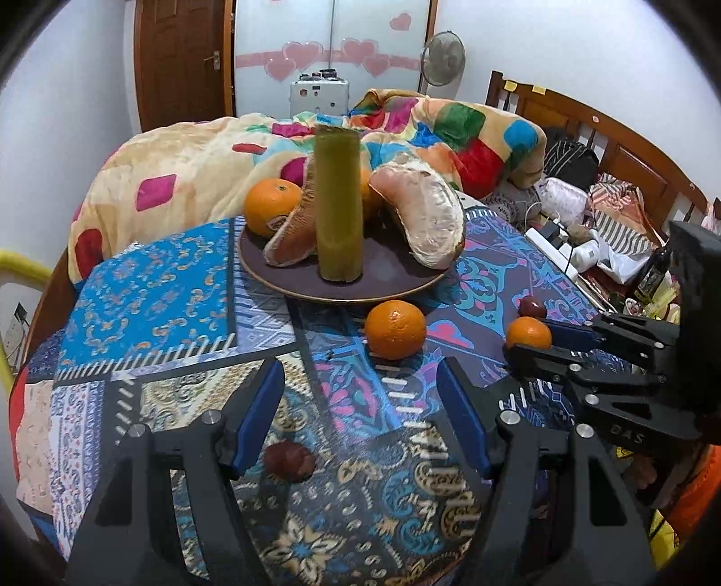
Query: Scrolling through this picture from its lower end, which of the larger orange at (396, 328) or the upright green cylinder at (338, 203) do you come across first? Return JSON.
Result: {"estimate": "the larger orange"}
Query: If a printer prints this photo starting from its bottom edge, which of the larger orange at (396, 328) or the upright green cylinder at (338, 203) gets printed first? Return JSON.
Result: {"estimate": "the larger orange"}
